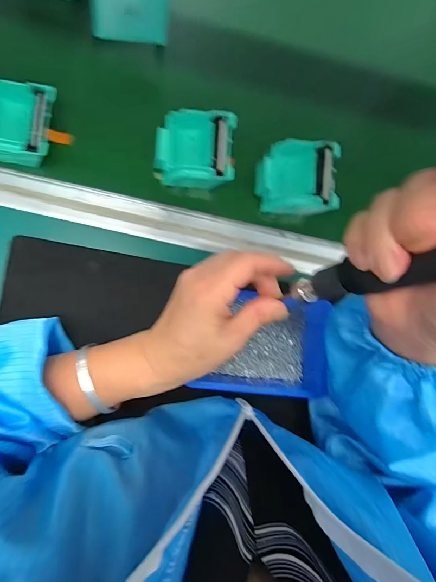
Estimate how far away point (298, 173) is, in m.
0.359
